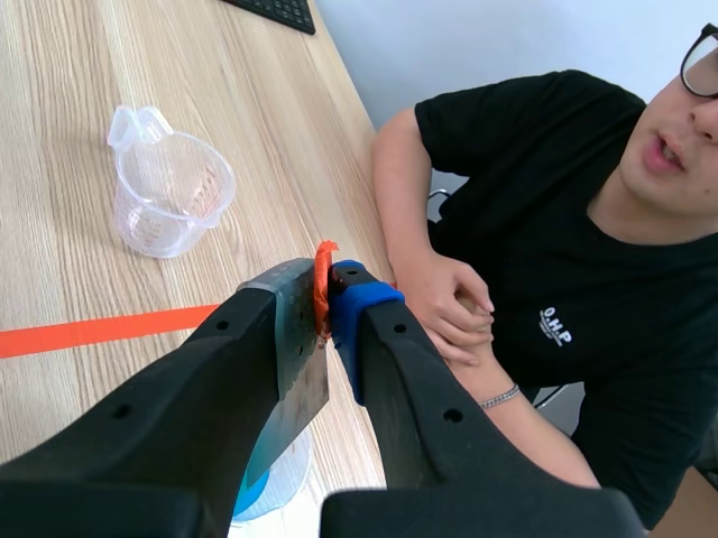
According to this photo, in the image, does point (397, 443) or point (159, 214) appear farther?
point (159, 214)

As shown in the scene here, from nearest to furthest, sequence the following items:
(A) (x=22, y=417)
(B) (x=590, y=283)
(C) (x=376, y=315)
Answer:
1. (C) (x=376, y=315)
2. (A) (x=22, y=417)
3. (B) (x=590, y=283)

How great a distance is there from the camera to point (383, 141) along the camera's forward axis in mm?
657

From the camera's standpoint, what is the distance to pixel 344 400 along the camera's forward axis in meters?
0.451

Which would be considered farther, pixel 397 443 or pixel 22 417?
pixel 22 417

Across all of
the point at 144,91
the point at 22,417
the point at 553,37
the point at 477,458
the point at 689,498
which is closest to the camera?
the point at 477,458

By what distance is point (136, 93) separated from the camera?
483 millimetres

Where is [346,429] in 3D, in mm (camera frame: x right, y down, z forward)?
(-19, 163, 436)

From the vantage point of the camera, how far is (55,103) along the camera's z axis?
420mm

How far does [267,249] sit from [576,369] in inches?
17.07

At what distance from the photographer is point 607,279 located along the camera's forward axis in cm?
54.2

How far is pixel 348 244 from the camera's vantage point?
0.568 m

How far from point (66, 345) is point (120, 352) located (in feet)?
0.123

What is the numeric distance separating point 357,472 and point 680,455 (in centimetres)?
38.3

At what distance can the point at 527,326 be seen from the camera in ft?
2.003

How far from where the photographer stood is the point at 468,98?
2.066 ft

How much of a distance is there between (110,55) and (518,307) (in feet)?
1.962

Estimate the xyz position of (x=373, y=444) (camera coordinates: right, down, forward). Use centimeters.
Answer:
(0.8, 18.2, 44.6)

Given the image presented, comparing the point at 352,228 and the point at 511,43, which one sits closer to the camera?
the point at 352,228

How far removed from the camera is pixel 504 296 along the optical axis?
0.631 m

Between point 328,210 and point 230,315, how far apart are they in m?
0.492

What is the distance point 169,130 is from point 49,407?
0.235 m

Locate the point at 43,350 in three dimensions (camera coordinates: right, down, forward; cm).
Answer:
(-23.8, 6.2, 31.9)
